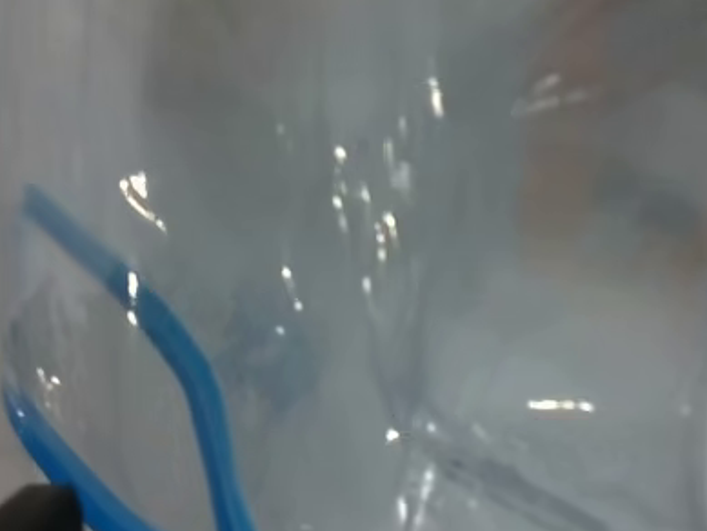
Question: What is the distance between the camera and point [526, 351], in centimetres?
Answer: Roughly 17.0cm

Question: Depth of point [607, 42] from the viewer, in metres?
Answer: Roughly 0.152m

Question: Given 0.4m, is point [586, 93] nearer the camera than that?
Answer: Yes

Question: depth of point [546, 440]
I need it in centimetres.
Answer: Roughly 16.7cm

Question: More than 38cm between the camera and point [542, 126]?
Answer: No

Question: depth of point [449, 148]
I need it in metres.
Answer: Roughly 0.184m

